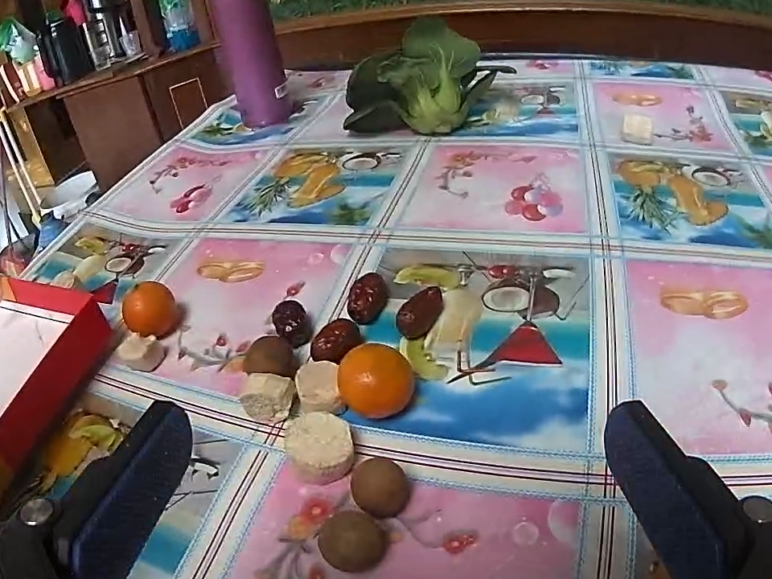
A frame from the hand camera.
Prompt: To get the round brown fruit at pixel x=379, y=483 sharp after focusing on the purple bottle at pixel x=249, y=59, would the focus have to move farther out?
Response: no

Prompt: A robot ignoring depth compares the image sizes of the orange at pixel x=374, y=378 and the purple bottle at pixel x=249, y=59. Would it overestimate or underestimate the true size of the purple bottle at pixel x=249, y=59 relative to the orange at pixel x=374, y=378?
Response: underestimate

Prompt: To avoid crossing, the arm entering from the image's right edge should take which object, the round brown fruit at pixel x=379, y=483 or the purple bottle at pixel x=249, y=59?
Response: the round brown fruit

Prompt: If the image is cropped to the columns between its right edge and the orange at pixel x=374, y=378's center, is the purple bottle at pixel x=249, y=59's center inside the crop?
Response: no

